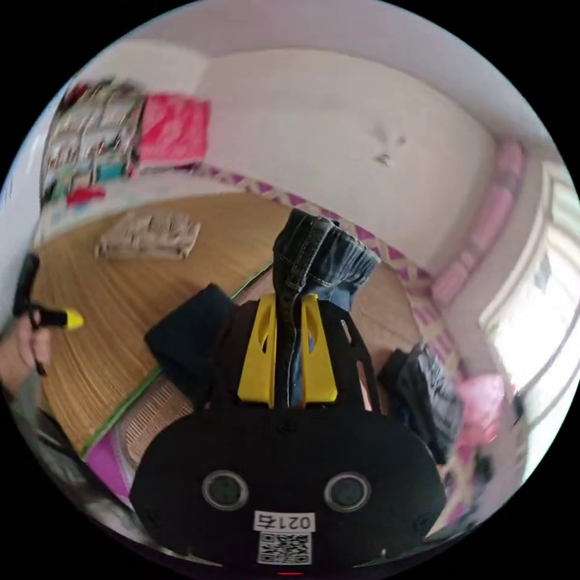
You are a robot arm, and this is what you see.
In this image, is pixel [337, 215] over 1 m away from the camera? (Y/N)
Y.
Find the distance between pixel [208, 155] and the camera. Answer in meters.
~1.53 m.
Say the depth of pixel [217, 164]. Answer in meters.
~1.58 m.
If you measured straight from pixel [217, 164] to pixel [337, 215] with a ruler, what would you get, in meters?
~1.55 m.
